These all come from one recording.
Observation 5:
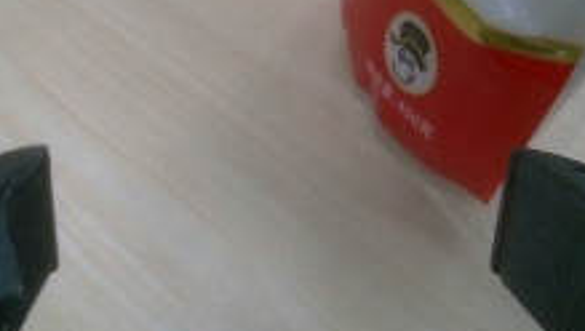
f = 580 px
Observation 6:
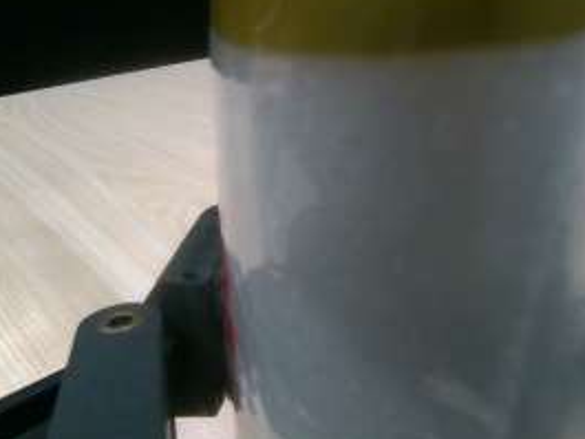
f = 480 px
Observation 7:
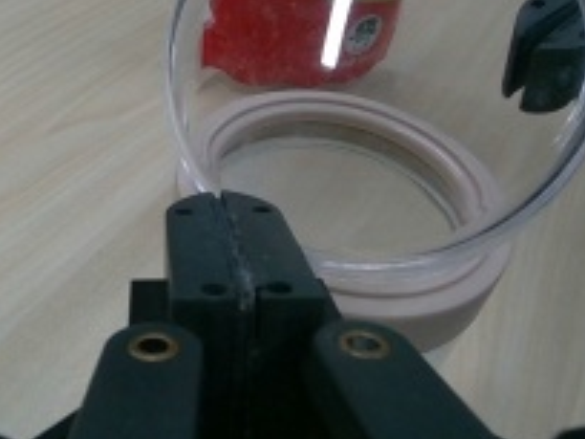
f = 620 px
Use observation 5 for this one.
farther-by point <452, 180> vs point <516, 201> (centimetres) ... 7
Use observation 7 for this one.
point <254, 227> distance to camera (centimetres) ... 10
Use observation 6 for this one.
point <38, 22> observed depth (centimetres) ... 56
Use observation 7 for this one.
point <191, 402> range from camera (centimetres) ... 6
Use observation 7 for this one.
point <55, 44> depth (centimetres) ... 34
